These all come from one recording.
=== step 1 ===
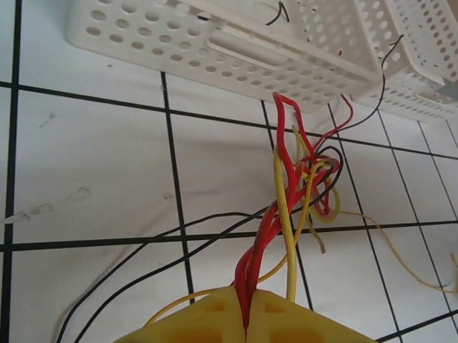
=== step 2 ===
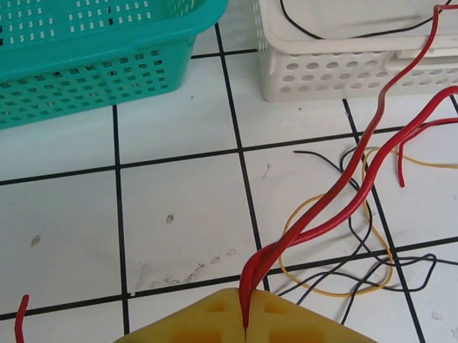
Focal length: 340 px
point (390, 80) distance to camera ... 27.7 centimeters
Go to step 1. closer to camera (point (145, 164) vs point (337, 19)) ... point (145, 164)
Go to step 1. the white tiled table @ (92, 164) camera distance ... 21.9 centimeters
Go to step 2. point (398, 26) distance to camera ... 33.4 centimeters
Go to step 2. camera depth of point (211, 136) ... 28.8 centimeters
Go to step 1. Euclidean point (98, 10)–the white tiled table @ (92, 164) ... 9.6 centimeters
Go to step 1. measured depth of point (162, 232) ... 22.5 centimeters
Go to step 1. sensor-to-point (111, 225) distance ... 21.0 centimeters
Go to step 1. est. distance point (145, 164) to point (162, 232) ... 4.9 centimeters
